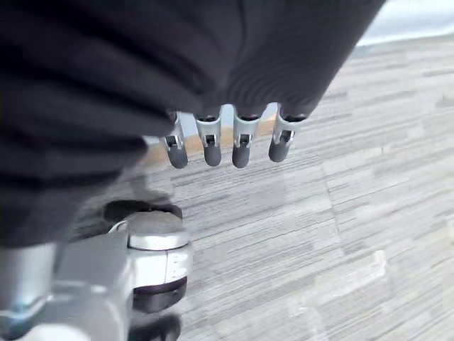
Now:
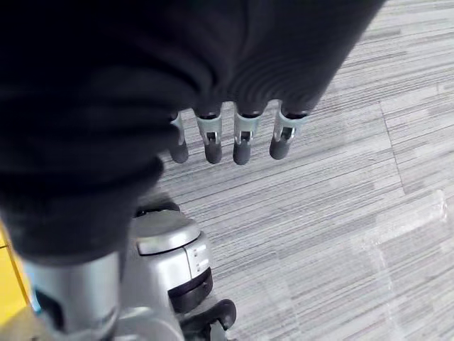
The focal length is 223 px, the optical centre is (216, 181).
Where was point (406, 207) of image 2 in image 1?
[346, 268]
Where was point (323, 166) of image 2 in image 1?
[262, 227]
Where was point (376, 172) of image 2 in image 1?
[315, 233]
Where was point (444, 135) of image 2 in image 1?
[387, 195]
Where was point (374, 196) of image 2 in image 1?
[313, 257]
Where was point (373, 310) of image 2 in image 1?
out of view
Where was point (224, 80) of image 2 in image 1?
on the gripper
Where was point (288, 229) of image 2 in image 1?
[222, 293]
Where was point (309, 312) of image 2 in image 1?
out of view
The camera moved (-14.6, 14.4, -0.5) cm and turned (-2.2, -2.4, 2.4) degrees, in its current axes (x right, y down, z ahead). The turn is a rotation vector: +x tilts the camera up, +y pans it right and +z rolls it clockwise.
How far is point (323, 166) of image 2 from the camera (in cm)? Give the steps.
Match in image 1: (262, 227)
Lens distortion: small
With the camera's turn undone = (262, 227) rotated by (2.2, 2.4, -2.4) degrees = (273, 216)
Shift in x = 273 - 323 = -50 px
Pixels from centre = 273 - 216 = 57 px
Depth = (focal length * move right - pixels from centre * move ahead) / shift = (223 * (-14.6) - 57 * (-0.5)) / (-50) = (-3255.8 - (-28.5)) / (-50) = -3227.3 / (-50) = 64.5 cm
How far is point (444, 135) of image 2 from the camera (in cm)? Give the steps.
Match in image 1: (387, 195)
Lens distortion: small
With the camera's turn undone = (387, 195) rotated by (2.2, 2.4, -2.4) degrees = (402, 179)
Shift in y = 179 - 135 = 44 px
Pixels from centre = 179 - 181 = -2 px
Depth = (focal length * move down - pixels from centre * move ahead) / shift = (223 * 14.4 - (-2) * (-0.5)) / 44 = (3211.2 - 1) / 44 = 3210.2 / 44 = 73.0 cm
